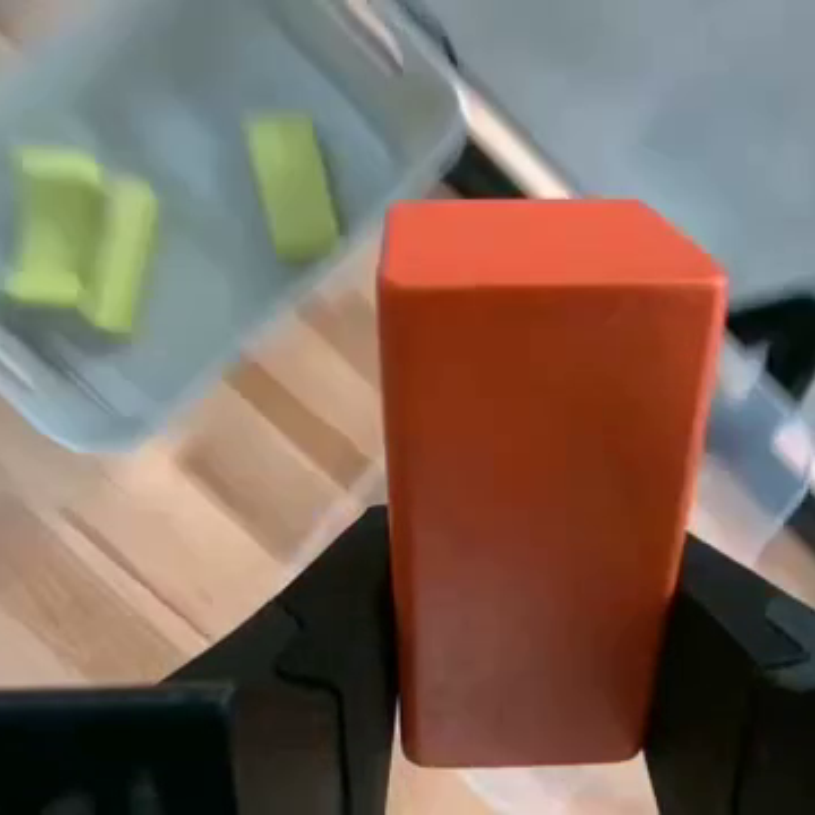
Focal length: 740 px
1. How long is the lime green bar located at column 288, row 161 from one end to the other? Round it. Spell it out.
seven centimetres
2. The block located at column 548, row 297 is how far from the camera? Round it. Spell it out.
six centimetres
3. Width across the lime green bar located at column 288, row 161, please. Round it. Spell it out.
three centimetres
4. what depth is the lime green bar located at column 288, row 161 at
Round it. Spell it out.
thirty-three centimetres
